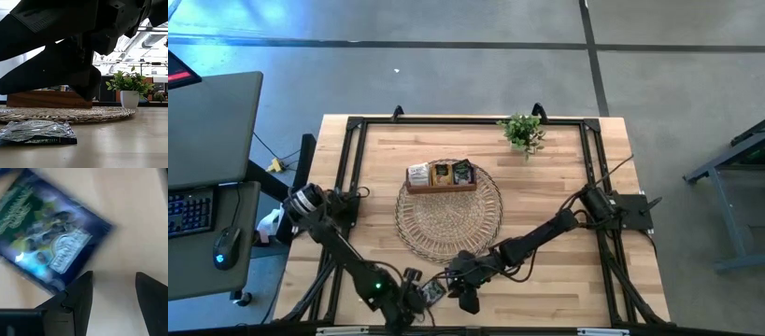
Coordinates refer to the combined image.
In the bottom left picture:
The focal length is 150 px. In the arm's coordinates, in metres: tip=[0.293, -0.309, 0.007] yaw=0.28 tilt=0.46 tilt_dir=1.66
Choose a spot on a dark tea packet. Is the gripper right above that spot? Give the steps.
Dark tea packet: at (44, 240)
Where the gripper would land: (117, 279)
Gap right in the picture ≈ -0.050 m
Gap up in the picture ≈ 0.027 m
Picture right, in the arm's axes = (cos(yaw), sin(yaw)) = (cos(0.28), sin(0.28)) = (0.961, 0.276)
Picture up, in the arm's axes = (-sin(yaw), cos(yaw)) = (-0.276, 0.961)
Move = gap right × picture right + gap up × picture up = -0.050 × (0.961, 0.276) + 0.027 × (-0.276, 0.961) = (-0.056, 0.012) m
Goal = tip + move = (0.293, -0.309) + (-0.056, 0.012) = (0.237, -0.297) m
Length of the move = √((-0.056)² + 0.012²) = 0.057 m
Lined up (within 0.02 m)? 0.057 ≥ 0.02, so no
